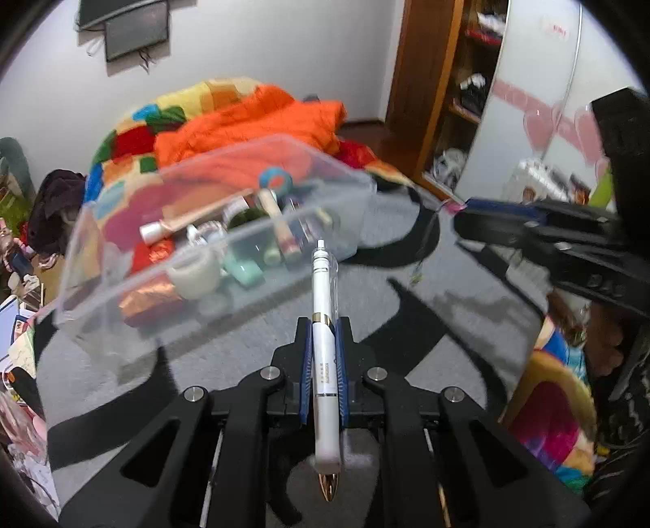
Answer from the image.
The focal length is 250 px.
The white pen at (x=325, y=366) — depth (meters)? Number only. 0.104
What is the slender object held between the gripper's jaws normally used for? Writing
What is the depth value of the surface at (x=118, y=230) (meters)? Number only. 0.209
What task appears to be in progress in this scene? Picking up or placing a pen
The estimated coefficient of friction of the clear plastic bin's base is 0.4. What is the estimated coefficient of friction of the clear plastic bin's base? The estimated coefficient of friction of the bin's base is 0.4.
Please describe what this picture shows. A black gripper holds a white pen above a grey and black patterned fabric surface, with a clear plastic bin of assorted items behind it in a cluttered room.
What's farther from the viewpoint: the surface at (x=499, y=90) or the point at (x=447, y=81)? point at (x=447, y=81)
